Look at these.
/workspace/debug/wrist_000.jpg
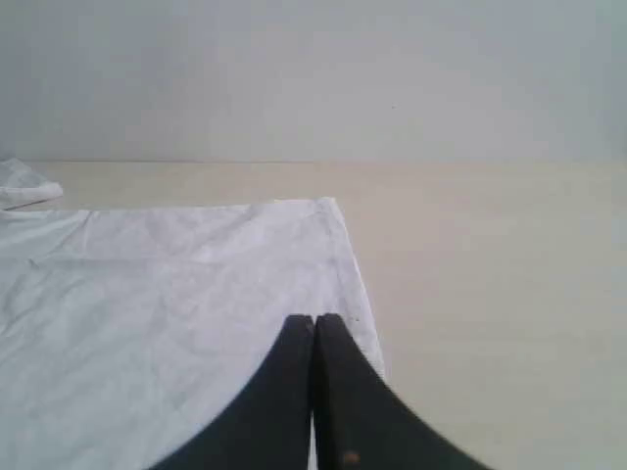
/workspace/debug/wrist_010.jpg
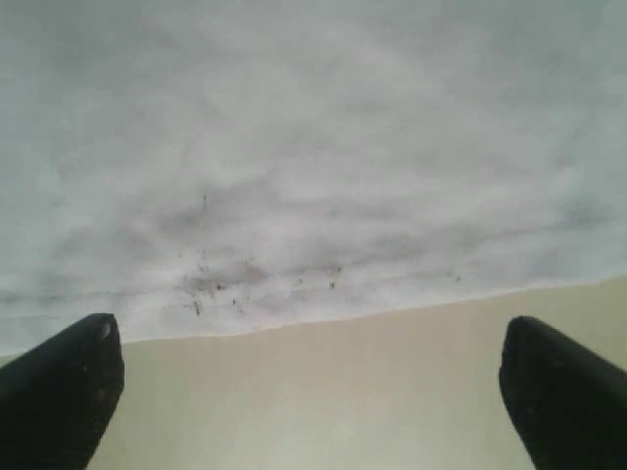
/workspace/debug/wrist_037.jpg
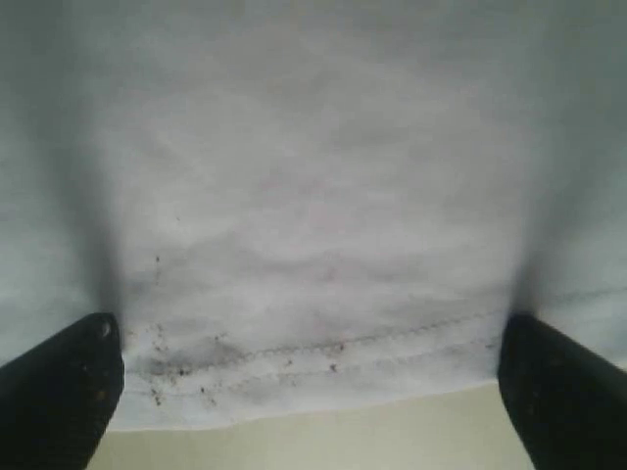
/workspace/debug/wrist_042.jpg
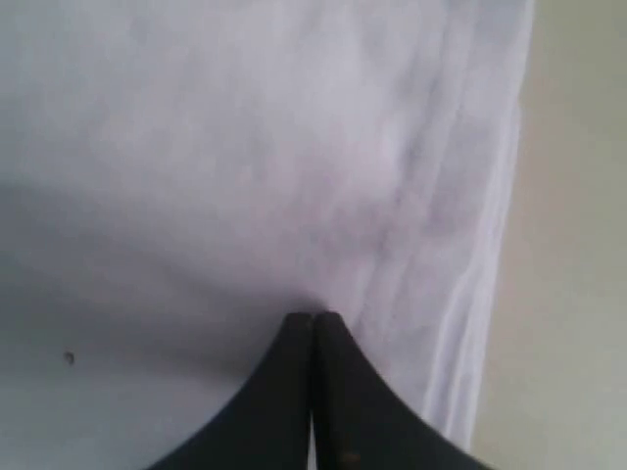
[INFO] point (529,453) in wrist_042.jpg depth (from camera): 4.7 inches
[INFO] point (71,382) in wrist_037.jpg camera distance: 3.8 inches
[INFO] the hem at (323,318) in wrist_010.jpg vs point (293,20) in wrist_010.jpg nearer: point (293,20) in wrist_010.jpg
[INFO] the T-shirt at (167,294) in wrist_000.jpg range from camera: 16.7 inches
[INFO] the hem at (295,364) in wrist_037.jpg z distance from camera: 5.0 inches
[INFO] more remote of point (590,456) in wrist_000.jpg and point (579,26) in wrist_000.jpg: point (579,26) in wrist_000.jpg
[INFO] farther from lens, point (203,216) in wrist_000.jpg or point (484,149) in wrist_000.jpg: point (484,149) in wrist_000.jpg
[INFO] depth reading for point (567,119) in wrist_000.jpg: 24.3 inches
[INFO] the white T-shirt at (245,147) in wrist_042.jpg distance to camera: 4.5 inches
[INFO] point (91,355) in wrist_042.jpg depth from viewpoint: 4.5 inches
